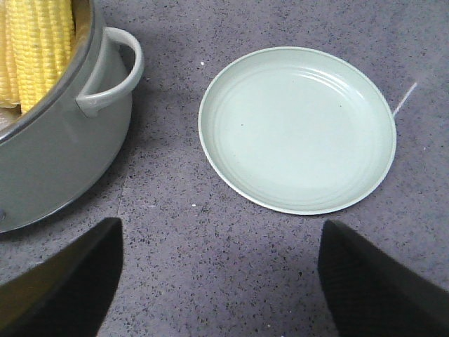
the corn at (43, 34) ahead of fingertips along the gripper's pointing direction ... 17.5 centimetres
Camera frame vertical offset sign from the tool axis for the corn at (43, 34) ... Up
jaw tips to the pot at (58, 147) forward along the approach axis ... 14.0 centimetres
